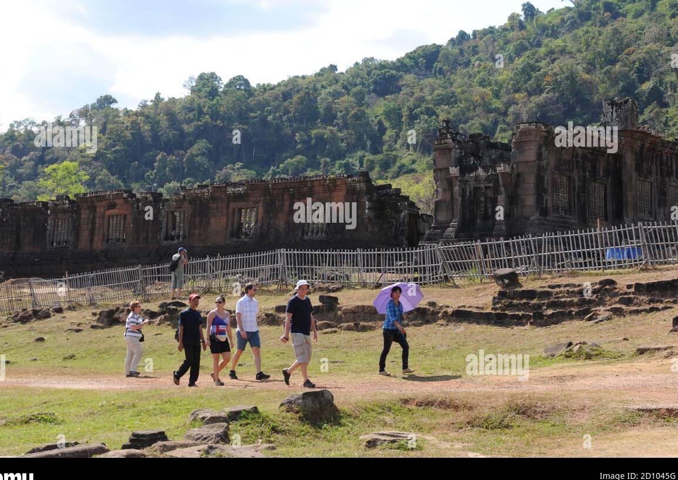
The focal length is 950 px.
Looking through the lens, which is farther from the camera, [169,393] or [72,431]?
[169,393]

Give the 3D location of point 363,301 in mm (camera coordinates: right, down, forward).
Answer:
(630, 1558, 24136)

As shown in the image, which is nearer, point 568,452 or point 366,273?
point 568,452

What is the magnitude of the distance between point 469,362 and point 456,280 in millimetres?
8454

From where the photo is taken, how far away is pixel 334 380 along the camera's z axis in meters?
15.5

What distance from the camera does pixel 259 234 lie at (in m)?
36.1

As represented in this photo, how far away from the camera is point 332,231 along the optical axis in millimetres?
34063

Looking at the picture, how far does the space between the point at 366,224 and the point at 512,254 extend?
9.32m

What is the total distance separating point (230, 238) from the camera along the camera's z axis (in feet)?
121

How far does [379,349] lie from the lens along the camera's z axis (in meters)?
19.4

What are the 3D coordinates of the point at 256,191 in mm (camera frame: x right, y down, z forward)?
(-3154, -1863, 36459)

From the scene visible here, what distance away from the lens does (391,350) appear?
19.0m

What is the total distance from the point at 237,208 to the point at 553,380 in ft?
79.8

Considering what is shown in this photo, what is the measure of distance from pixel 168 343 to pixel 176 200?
1719cm

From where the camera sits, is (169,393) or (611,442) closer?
(611,442)

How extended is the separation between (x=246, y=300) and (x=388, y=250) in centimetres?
1509

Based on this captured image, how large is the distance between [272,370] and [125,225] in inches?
962

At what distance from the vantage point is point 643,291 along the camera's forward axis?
64.5 ft

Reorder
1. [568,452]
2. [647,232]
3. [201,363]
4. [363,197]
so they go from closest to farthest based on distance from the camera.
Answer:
[568,452] → [201,363] → [647,232] → [363,197]

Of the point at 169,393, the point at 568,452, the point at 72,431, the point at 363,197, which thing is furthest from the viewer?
the point at 363,197

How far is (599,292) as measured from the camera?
20.4 metres

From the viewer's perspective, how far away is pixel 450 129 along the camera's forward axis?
1372 inches

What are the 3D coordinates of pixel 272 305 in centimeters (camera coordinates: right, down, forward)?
(-176, 174, 2523)
